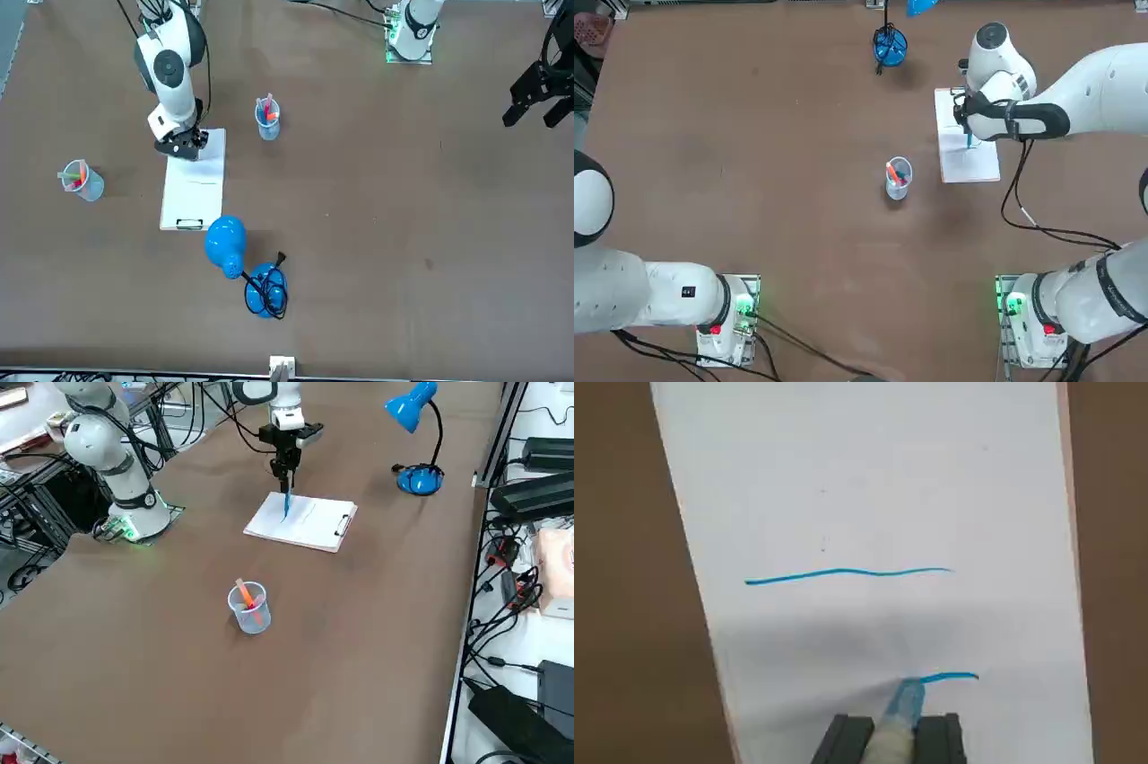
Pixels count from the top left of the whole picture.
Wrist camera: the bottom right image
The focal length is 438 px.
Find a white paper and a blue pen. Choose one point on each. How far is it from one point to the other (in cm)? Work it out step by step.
White paper: pixel (888, 494), depth: about 24.4 cm
Blue pen: pixel (889, 753), depth: about 11.9 cm
Difference across the image: about 10.2 cm
Depth difference = 24.4 - 11.9 = 12.5 cm
Distance = sqrt(difference across the image^2 + depth difference^2) = sqrt(10.2^2 + 12.5^2) = 16.1 cm
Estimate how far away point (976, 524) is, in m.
0.256
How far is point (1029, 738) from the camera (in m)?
0.281
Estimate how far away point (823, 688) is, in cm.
25.2
